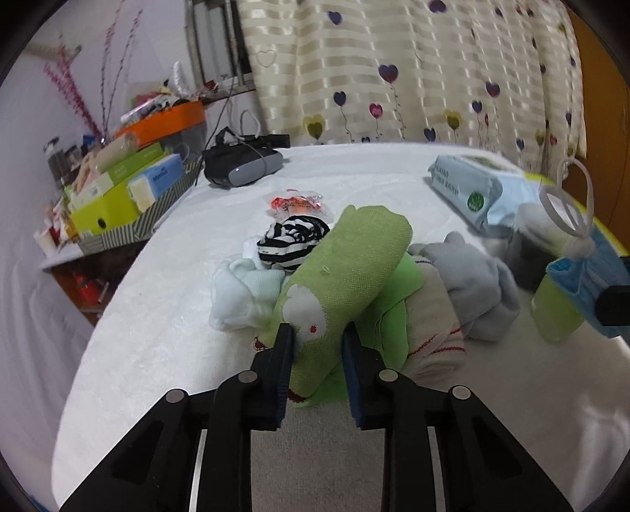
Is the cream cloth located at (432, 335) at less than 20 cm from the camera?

yes

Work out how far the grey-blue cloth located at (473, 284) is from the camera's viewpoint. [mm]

Its depth is about 134 mm.

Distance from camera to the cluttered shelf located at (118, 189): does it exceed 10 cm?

yes

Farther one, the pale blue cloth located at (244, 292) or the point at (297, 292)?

The pale blue cloth located at (244, 292) is further away.

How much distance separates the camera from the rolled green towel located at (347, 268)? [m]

That's 0.114 m.

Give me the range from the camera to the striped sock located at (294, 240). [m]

The striped sock located at (294, 240) sits about 0.170 m away.

